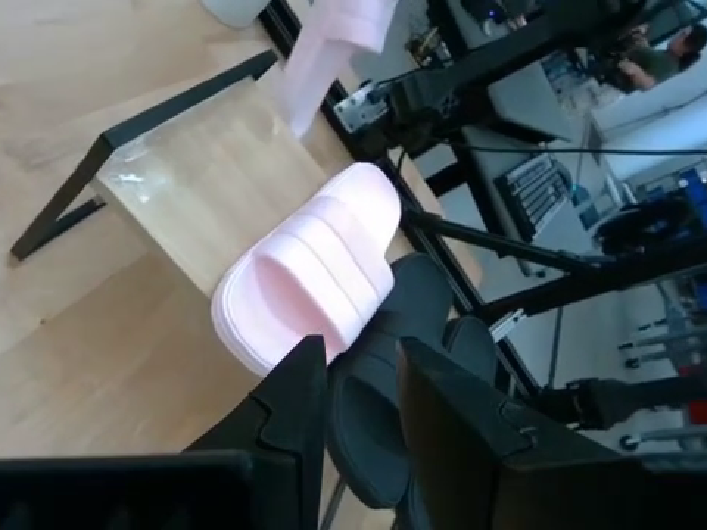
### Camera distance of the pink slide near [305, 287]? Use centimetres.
31.1 centimetres

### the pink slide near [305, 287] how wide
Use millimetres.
91 millimetres

